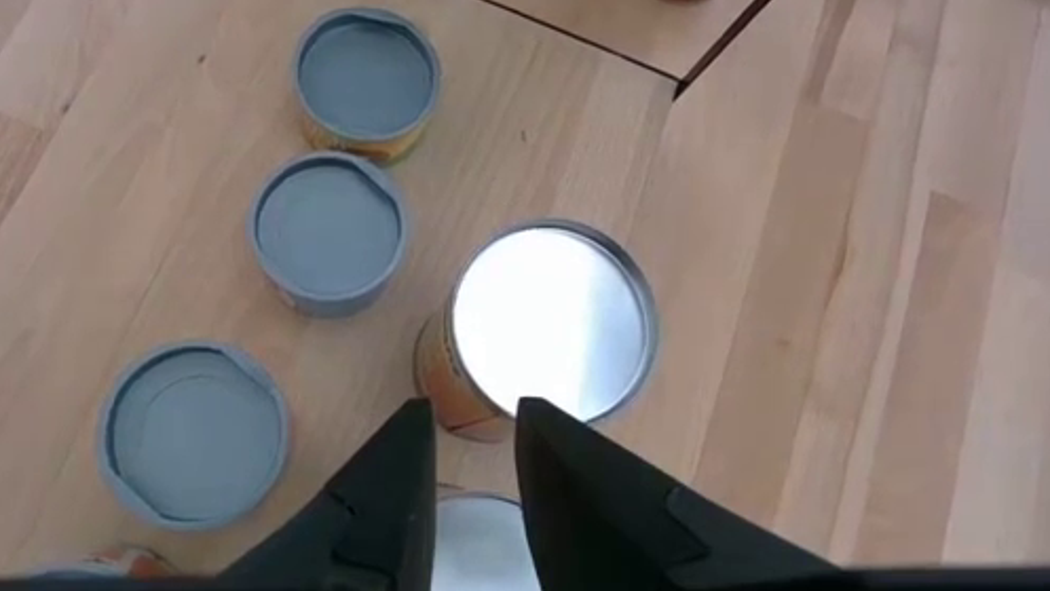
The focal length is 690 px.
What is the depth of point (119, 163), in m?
0.35
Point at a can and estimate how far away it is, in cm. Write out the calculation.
Location: (368, 66)
Opposite edges: (295, 66), (437, 100)
Size in the image = √((437 − 295)² + (100 − 66)²) = 146 px
Actual size ≈ 6.3 cm
Distance from the camera = focal length × actual size ÷ size in the image = 690 × 6.3 ÷ 146 = 29.8 cm
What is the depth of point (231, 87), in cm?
37.0
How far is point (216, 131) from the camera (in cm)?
36.3
